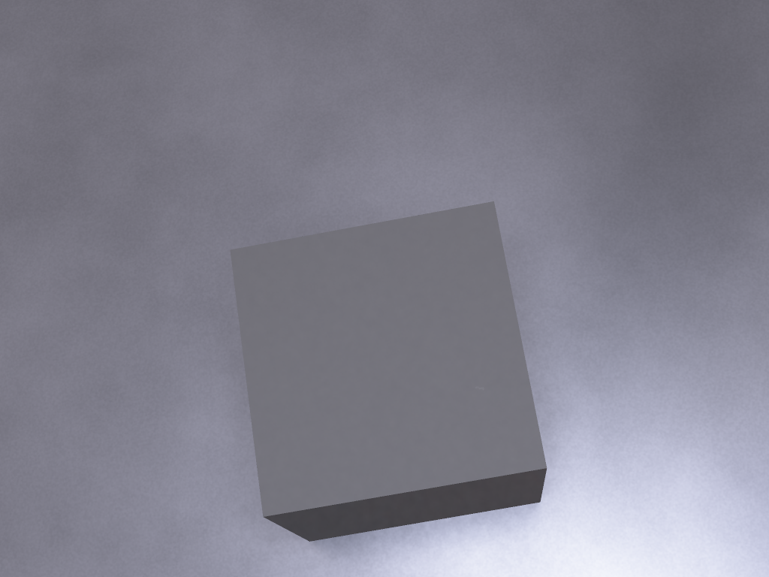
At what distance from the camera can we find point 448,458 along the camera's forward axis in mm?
252

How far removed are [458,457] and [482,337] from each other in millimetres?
27

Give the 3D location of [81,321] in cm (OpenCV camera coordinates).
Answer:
(-8.6, 0.9, 33.5)

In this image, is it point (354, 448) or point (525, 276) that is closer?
point (354, 448)

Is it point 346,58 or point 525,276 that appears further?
point 346,58

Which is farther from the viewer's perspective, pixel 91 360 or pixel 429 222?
pixel 91 360

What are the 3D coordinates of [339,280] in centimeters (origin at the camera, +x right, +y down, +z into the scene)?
(-1.0, -0.2, 26.6)

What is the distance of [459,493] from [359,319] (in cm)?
4.5

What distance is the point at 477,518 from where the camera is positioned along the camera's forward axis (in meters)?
0.308

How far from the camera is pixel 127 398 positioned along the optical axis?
12.86 inches

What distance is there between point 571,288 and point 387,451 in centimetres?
9.2

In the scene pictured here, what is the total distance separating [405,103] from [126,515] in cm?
13.9

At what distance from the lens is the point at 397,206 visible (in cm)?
33.5

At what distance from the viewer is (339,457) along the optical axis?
25.4 centimetres

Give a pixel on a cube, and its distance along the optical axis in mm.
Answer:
(387, 375), 258 mm

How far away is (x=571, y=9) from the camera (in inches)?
13.67

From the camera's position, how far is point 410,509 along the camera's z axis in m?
0.280

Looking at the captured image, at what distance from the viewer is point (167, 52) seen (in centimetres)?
35.7
